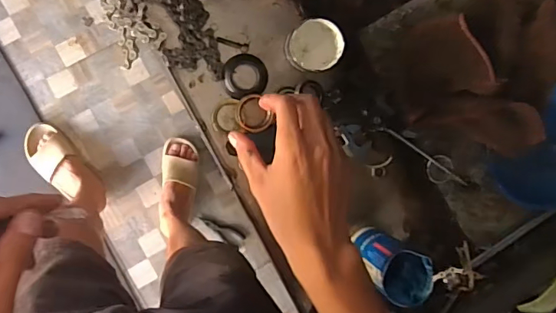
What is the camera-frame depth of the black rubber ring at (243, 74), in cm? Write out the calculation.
Edges: (239, 53), (239, 100)
Real size across the view ≈ 5.1 cm
Size in pixels = 100 - 53 = 47 px
Focal length ≈ 460 px
Distance = focal length × real size / size in pixels = 460 × 5.1 / 47 = 49.9 cm
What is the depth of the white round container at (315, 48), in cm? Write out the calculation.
Edges: (284, 45), (345, 45)
Real size across the view ≈ 6.6 cm
Size in pixels = 345 - 284 = 61 px
Distance = focal length × real size / size in pixels = 460 × 6.6 / 61 = 49.8 cm
